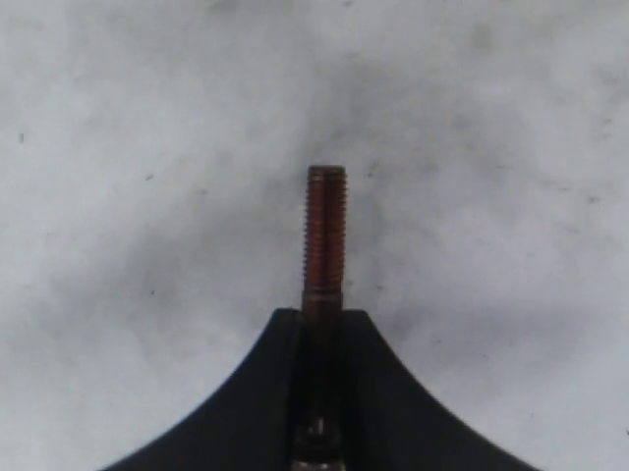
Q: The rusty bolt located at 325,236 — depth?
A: 11.3 centimeters
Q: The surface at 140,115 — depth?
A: 13.8 centimeters
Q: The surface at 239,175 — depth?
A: 14.2 centimeters
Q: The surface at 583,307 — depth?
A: 15.4 centimeters
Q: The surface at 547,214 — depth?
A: 14.9 centimeters
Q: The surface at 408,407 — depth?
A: 7.5 centimeters
